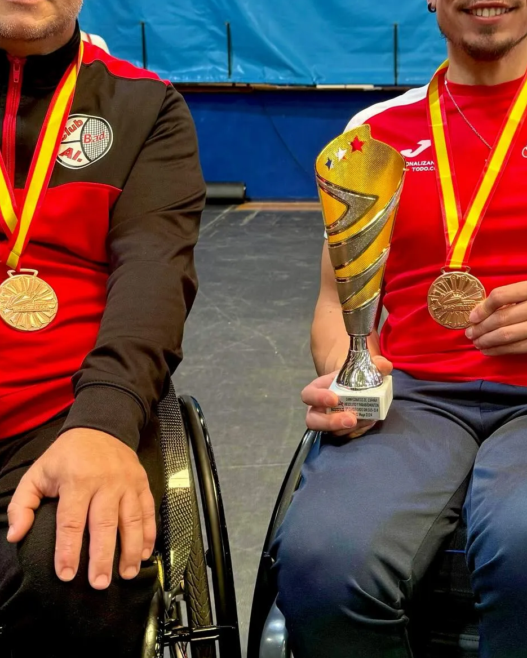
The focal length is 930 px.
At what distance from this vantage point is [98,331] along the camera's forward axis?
4.14ft

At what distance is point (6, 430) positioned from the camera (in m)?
1.24

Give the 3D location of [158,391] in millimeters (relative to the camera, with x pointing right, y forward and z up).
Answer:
(-138, 1217, -82)

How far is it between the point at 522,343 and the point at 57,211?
2.13 ft

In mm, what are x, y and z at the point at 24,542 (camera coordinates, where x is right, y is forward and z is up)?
(-267, 1043, -239)

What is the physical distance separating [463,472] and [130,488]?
0.44m

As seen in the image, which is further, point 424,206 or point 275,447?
point 275,447

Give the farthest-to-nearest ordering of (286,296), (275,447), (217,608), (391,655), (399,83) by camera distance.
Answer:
(399,83) → (286,296) → (275,447) → (217,608) → (391,655)

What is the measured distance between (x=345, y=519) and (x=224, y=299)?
10.3 ft

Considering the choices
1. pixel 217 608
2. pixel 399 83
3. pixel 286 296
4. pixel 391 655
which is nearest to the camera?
pixel 391 655

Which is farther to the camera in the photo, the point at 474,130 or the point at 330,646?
the point at 474,130

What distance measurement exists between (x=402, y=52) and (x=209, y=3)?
1.37 metres

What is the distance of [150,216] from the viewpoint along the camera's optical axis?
1.29 meters

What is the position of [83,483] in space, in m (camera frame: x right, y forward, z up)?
(-0.20, 1.04, -0.17)

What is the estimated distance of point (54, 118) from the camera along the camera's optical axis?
1.30 m

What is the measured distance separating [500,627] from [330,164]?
0.58 meters

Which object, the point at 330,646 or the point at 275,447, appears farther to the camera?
the point at 275,447

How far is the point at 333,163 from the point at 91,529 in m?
0.53

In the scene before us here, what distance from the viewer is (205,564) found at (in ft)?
4.18

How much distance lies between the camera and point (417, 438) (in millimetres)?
1234

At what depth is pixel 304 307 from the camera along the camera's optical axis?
159 inches

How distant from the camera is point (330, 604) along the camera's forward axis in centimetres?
105

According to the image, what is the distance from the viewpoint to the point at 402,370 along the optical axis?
1.39 m
